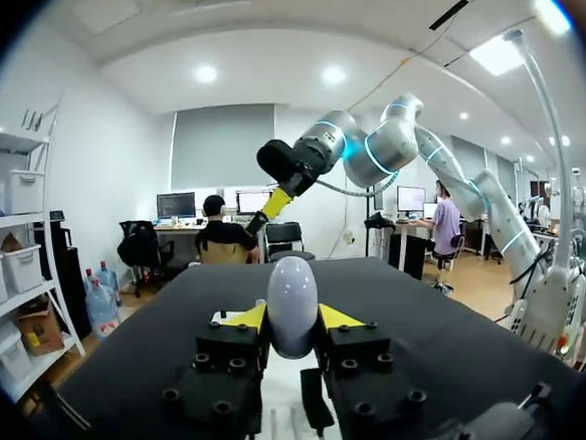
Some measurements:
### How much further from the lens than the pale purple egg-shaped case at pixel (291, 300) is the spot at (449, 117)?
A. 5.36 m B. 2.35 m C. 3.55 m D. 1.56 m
B

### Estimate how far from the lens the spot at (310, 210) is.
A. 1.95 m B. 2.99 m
B

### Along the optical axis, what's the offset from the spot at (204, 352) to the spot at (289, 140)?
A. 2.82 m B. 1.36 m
A

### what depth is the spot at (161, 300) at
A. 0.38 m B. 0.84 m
A

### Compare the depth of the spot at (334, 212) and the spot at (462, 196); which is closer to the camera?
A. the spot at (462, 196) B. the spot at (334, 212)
A

